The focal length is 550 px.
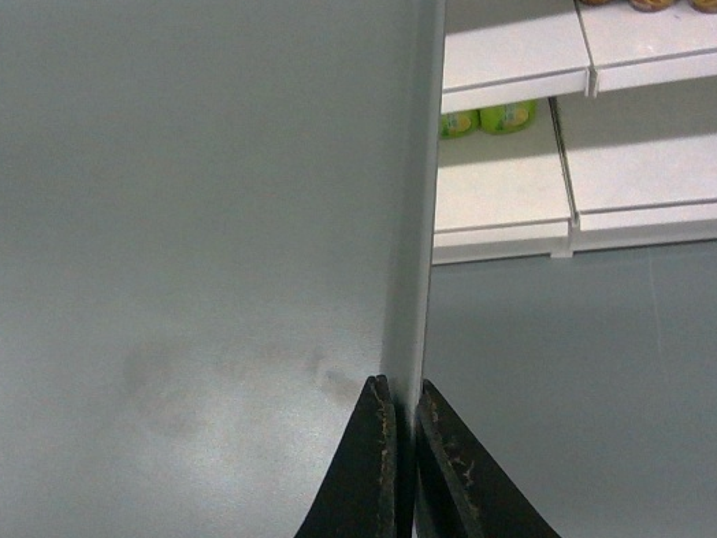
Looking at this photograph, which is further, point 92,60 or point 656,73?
point 656,73

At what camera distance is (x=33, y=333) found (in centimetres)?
12.4

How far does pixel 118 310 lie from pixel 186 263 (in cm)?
1.8

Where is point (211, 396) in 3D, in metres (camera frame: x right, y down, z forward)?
(-0.030, 0.026, 0.110)

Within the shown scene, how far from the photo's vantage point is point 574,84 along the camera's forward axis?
742mm

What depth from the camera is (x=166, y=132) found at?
140 millimetres

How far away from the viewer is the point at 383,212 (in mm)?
119

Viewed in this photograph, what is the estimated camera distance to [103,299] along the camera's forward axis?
0.123 meters

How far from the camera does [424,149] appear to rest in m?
0.113

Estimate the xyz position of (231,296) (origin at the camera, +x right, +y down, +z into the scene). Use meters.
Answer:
(-0.027, 0.006, 0.118)

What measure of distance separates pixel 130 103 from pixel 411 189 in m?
0.084

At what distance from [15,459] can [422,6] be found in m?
0.142

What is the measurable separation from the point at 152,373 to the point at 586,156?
3.078 feet

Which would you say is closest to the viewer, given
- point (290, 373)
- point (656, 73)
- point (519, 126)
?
point (290, 373)

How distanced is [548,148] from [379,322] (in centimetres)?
93.7

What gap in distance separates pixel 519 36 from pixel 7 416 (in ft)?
2.583

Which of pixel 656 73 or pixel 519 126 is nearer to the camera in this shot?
pixel 656 73

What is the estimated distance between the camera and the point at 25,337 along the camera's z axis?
4.86 inches

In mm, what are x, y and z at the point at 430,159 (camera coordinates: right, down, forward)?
(14, -22, 111)

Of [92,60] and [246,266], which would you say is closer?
[246,266]

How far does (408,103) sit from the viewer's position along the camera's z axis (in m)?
0.129

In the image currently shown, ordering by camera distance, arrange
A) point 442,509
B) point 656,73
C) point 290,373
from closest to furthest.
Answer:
point 442,509 < point 290,373 < point 656,73

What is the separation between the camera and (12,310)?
0.127 m
